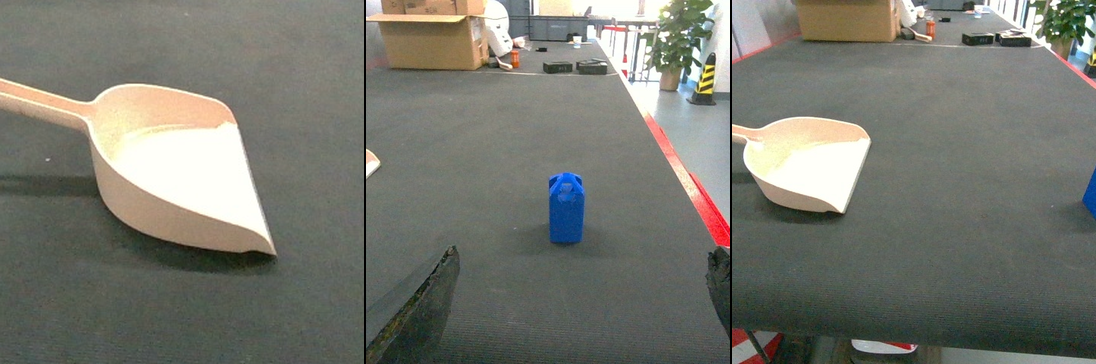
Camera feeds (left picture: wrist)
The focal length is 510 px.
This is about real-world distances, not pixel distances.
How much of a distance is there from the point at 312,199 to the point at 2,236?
0.938ft

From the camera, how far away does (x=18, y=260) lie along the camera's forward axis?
394 millimetres

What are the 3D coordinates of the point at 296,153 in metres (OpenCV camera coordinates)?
(0.124, -0.032, 0.578)

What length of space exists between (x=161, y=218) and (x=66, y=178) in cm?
12.7

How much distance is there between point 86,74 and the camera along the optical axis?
29.29 inches

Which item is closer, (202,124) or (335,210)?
(335,210)

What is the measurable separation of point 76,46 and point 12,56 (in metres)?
0.117

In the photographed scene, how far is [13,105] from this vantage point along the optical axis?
43.5cm

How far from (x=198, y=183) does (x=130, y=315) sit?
17.3 centimetres

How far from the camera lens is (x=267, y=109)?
67.4 cm

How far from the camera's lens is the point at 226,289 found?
391 millimetres

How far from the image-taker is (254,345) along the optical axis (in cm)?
35.5

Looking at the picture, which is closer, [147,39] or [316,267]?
[316,267]

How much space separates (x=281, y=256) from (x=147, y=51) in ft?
1.718

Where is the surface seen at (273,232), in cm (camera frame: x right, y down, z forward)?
(7.7, 4.3, 45.3)

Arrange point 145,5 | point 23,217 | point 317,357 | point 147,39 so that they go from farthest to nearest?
point 145,5, point 147,39, point 23,217, point 317,357

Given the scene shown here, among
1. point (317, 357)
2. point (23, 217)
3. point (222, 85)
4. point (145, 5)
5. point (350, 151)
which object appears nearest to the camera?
point (317, 357)

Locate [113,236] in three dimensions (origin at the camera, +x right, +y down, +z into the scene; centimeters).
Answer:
(-5.8, 4.5, 42.6)

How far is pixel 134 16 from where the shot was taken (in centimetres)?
104.4

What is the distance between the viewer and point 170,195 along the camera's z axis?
0.474m

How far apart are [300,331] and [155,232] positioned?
0.436 feet

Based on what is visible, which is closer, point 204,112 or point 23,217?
point 23,217

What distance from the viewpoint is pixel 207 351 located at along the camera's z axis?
13.63 inches
